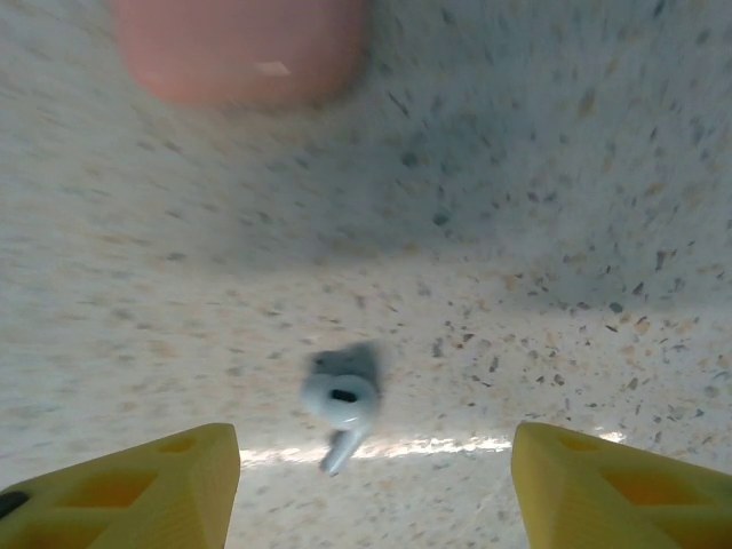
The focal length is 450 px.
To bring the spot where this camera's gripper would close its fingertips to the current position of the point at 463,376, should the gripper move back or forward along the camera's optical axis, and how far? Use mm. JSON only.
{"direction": "forward", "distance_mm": 34}

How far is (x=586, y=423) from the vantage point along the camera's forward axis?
0.408ft

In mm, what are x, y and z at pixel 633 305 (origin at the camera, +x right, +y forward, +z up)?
(69, 115, -7)

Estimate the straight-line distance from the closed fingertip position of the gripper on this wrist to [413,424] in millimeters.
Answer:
43

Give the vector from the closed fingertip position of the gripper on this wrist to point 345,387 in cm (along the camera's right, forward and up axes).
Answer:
(-0.7, 2.9, 0.5)

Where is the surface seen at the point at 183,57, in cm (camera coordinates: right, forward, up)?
(-4.1, 9.8, 4.9)

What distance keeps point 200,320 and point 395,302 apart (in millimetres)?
60

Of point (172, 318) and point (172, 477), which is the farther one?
point (172, 318)

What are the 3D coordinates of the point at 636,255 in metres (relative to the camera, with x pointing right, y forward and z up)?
(0.068, 0.112, 0.006)

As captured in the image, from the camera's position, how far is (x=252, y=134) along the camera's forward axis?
120mm

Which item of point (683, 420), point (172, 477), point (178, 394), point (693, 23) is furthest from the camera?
point (178, 394)

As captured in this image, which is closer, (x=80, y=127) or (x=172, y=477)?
(x=172, y=477)

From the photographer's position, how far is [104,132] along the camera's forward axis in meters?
0.13

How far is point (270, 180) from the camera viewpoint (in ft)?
0.40

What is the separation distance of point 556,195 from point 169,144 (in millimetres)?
105

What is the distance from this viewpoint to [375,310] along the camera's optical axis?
0.13 m

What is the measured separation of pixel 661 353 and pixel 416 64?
98 mm

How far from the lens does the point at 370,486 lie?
141 mm

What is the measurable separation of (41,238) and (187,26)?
87mm

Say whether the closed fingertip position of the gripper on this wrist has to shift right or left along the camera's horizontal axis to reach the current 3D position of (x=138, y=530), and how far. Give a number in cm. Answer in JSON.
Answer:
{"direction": "left", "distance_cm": 3.1}

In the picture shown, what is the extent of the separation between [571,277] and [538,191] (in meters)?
0.02

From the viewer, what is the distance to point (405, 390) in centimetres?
13.1

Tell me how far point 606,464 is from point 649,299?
60mm

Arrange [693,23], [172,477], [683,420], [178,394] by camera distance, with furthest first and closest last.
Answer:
[178,394], [683,420], [693,23], [172,477]

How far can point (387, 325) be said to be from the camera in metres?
0.13

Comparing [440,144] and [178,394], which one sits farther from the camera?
[178,394]

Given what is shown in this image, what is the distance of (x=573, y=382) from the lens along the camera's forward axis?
0.12 meters
